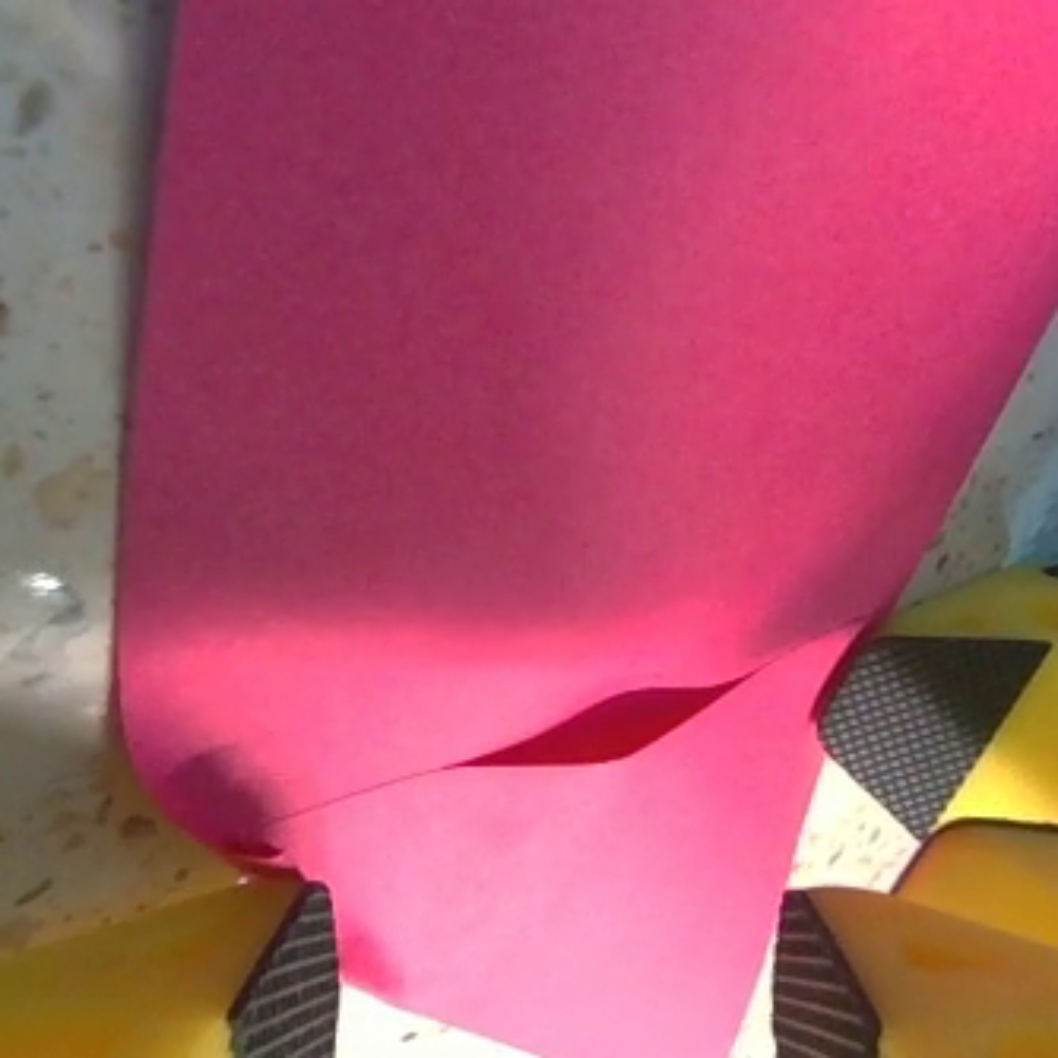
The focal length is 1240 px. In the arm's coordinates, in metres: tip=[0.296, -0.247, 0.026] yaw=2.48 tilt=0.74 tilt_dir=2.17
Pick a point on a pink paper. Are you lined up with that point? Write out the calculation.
Pink paper: at (669, 106)
Going straight down, the gripper lands at: (431, 808)
Gap right in the picture ≈ 0.022 m
Gap up in the picture ≈ 0.055 m
Picture right, in the arm's axes = (cos(yaw), sin(yaw)) = (cos(2.48), sin(2.48)) = (-0.789, 0.614)
Picture up, in the arm's axes = (-sin(yaw), cos(yaw)) = (-0.614, -0.789)
Move = gap right × picture right + gap up × picture up = 0.022 × (-0.789, 0.614) + 0.055 × (-0.614, -0.789) = (-0.051, -0.030) m
Goal = tip + move = (0.296, -0.247) + (-0.051, -0.030) = (0.245, -0.277) m
Length of the move = √((-0.051)² + (-0.030)²) = 0.059 m
Lined up (within 0.02 m)? 0.059 ≥ 0.02, so no
